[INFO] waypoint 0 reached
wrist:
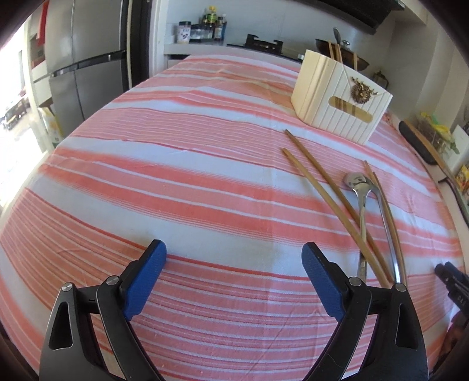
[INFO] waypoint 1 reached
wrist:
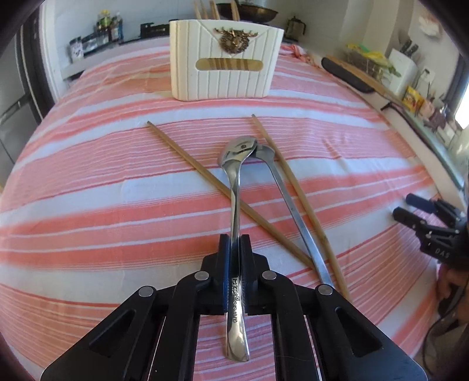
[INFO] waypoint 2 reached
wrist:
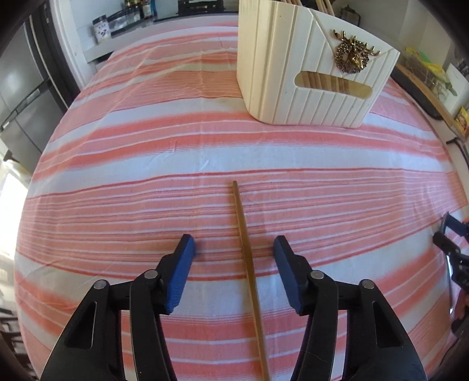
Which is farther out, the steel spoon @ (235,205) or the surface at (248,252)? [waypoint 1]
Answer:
The steel spoon @ (235,205).
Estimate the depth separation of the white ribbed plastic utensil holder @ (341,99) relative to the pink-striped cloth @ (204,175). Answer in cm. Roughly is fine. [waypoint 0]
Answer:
6cm.
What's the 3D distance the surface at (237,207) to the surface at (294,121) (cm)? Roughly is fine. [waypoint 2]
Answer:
11cm.
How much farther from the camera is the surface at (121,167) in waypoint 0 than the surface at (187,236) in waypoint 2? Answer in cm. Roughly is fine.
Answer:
4cm.
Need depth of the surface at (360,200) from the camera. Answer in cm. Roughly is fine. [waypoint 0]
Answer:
16cm.
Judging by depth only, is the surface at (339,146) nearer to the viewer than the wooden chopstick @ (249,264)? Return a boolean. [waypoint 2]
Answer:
False
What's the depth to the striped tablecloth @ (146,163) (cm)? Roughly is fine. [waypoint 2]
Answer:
15cm.
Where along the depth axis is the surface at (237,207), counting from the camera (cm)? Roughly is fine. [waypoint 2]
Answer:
13cm.
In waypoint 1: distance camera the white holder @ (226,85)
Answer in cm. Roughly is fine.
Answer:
23cm.
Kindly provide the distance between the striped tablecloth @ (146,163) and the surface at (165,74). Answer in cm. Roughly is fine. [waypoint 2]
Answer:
18cm.
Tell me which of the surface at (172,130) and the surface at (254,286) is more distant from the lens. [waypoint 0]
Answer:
The surface at (172,130).
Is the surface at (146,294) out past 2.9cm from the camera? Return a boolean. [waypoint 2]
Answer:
True
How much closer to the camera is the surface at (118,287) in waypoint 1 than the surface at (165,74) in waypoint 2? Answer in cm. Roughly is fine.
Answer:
13cm.
